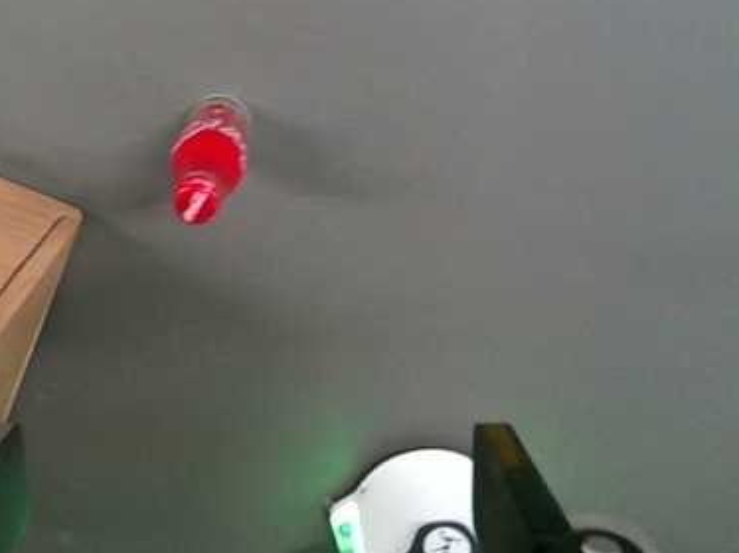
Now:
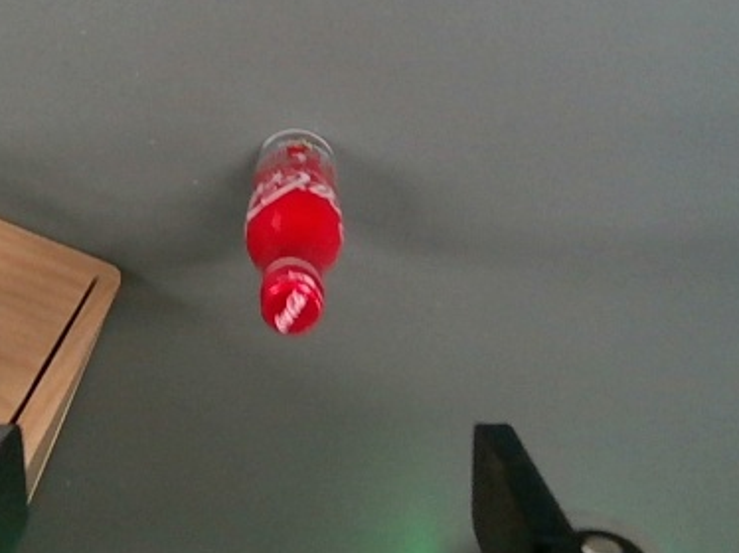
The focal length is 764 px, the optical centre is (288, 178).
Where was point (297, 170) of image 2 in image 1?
[212, 118]
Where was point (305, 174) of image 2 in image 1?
[217, 120]
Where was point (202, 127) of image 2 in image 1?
[144, 93]
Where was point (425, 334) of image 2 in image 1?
[330, 262]
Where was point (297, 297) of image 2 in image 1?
[199, 195]
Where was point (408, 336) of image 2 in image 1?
[316, 264]
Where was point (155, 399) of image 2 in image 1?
[112, 322]
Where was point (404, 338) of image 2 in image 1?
[313, 266]
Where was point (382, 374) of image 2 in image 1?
[297, 296]
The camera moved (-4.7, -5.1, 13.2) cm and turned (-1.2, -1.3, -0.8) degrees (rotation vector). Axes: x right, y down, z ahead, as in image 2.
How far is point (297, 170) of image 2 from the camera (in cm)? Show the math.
Match in image 1: (212, 118)
Lens distortion: small
With the camera's turn undone = (212, 118) rotated by (1.2, 1.3, 0.8) degrees = (230, 101)
Parallax in y = 101 − 170 = -69 px
Pixels from centre = 101 − 178 = -77 px
Depth = (focal length × move down − pixels from centre × move ahead) / parallax = (764 × (-5.1) − (-77) × 13.2) / (-69) = (-3896.4 − (-1016.4)) / (-69) = -2880 / (-69) = 41.7 cm
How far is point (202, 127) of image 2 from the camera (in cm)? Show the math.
Match in image 1: (144, 93)
Lens distortion: small
With the camera's turn undone = (144, 93) rotated by (1.2, 1.3, 0.8) degrees = (163, 75)
Parallax in y = 75 − 127 = -52 px
Pixels from centre = 75 − 178 = -103 px
Depth = (focal length × move down − pixels from centre × move ahead) / parallax = (764 × (-5.1) − (-103) × 13.2) / (-52) = (-3896.4 − (-1359.6)) / (-52) = -2536.8 / (-52) = 48.8 cm
